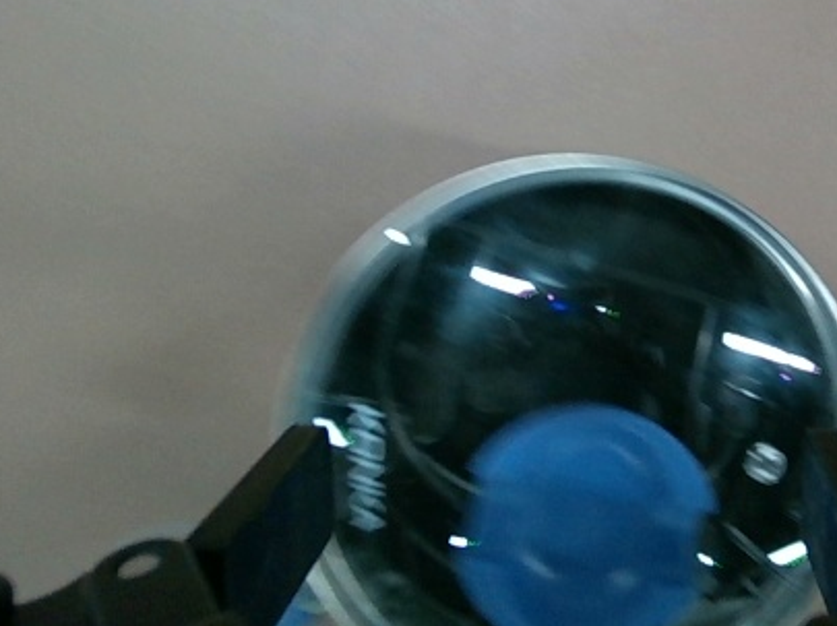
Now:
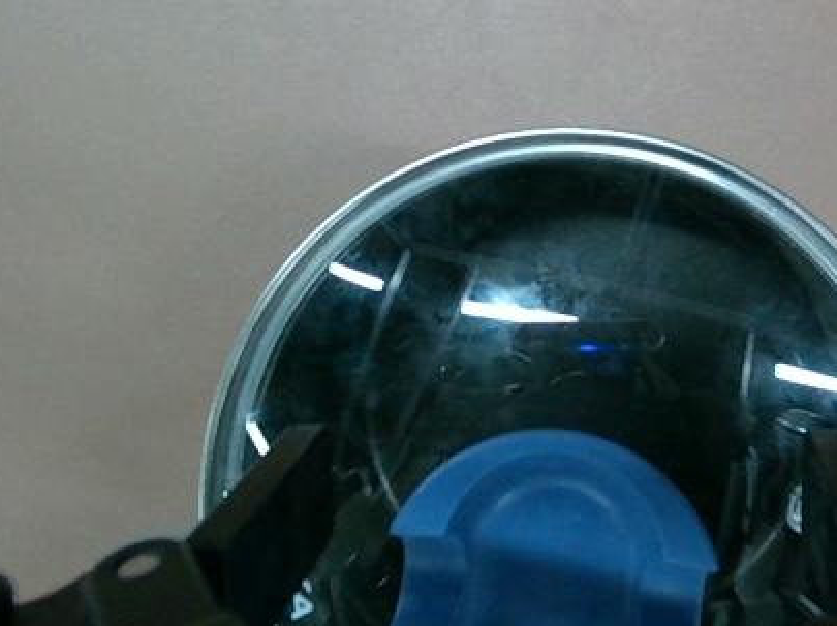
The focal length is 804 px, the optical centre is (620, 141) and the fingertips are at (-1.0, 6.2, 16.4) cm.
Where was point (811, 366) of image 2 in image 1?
[759, 339]
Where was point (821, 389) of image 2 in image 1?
[767, 360]
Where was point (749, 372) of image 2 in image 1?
[708, 342]
